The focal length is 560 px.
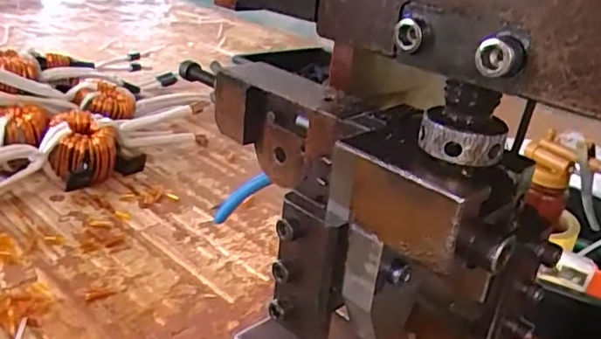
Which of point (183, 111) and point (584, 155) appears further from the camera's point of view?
point (183, 111)

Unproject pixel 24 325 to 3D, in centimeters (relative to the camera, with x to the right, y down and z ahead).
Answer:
(-22.2, 12.6, 45.5)

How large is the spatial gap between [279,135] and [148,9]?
1.258 metres

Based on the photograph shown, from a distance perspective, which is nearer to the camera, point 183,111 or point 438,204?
point 438,204

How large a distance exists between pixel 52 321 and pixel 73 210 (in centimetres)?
18.1

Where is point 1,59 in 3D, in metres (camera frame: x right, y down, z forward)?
(-0.384, -0.141, 0.723)

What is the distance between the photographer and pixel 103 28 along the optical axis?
133.3cm

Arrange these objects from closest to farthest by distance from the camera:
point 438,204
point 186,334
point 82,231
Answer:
point 438,204
point 186,334
point 82,231

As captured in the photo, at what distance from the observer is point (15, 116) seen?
679 mm

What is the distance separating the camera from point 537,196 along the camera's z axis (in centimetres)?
54.7

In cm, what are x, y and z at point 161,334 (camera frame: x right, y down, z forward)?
(-11.5, 13.6, 46.5)

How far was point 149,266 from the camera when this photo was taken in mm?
543

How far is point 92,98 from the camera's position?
0.759m

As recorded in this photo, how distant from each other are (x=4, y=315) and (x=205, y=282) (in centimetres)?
16.9

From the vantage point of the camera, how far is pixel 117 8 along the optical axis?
55.43 inches

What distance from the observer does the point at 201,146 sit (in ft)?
2.644

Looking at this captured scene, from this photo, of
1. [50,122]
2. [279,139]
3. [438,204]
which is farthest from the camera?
[50,122]

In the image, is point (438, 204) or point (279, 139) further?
point (279, 139)

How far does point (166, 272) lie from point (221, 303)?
2.66 inches

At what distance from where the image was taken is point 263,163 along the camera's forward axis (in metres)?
0.301

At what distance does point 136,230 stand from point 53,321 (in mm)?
152

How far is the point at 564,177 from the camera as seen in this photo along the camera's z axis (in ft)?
1.773

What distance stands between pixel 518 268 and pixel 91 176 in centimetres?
54.2
